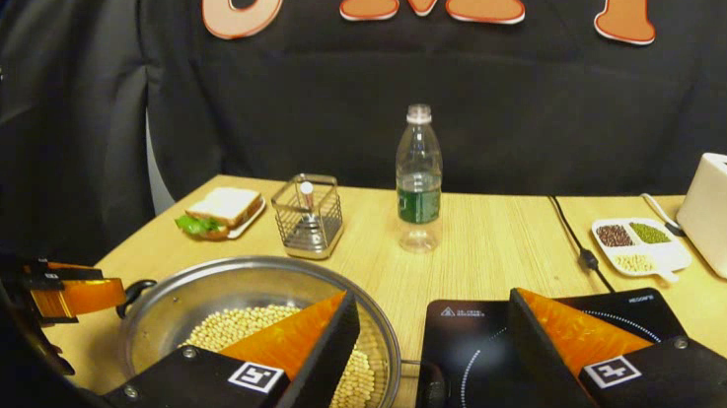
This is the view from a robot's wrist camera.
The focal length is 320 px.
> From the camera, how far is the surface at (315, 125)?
Approximately 69.9 cm.
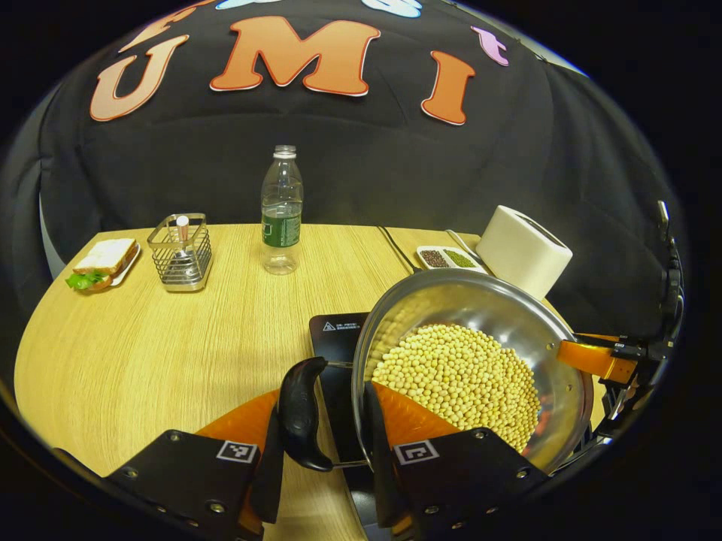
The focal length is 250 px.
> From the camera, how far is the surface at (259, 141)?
Approximately 46.9 cm.
